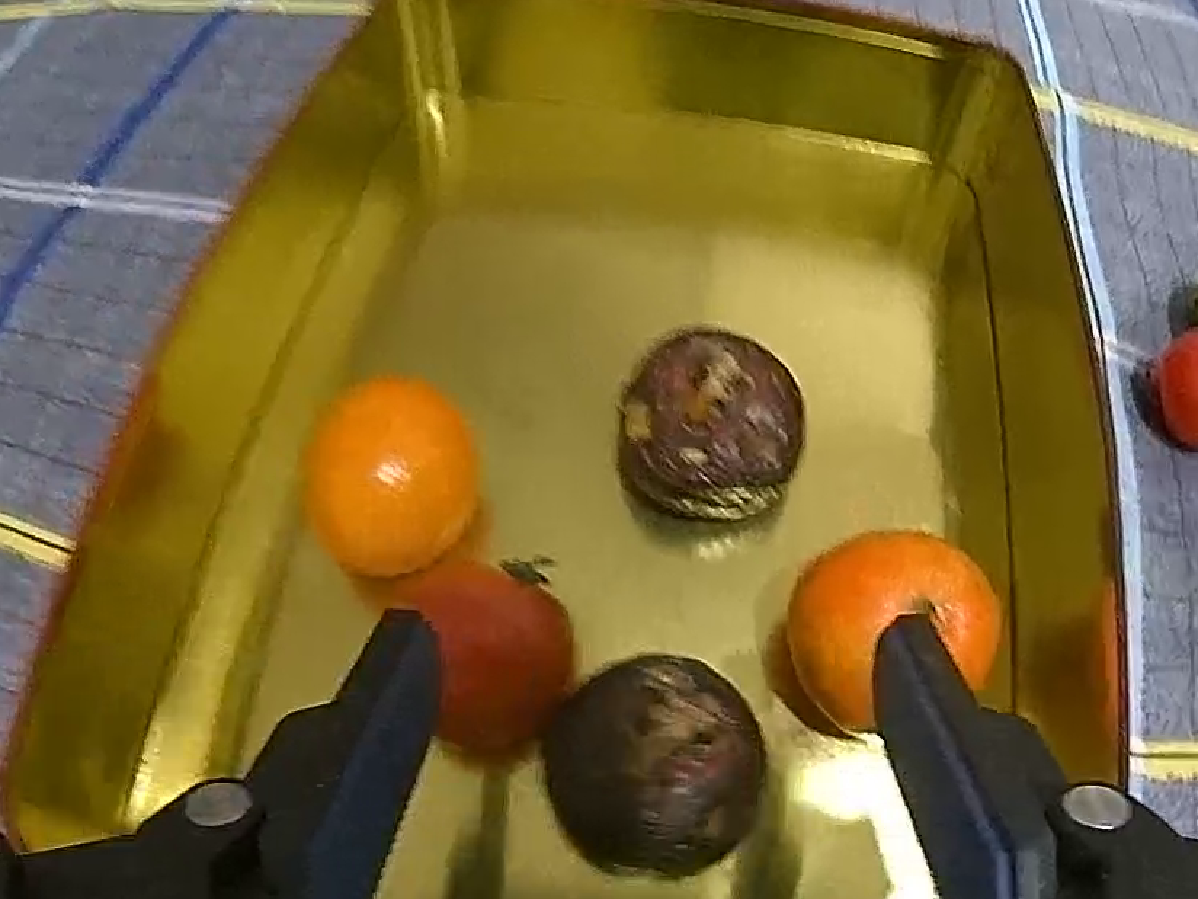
| direct distance the dark brown fruit at pixel <652, 758>–the orange at pixel <394, 463> | 7 cm. |
| the orange at pixel <394, 463> width estimate | 3 cm. |
| farther one between the dark brown fruit at pixel <652, 758> and the orange at pixel <394, 463> | The orange. |
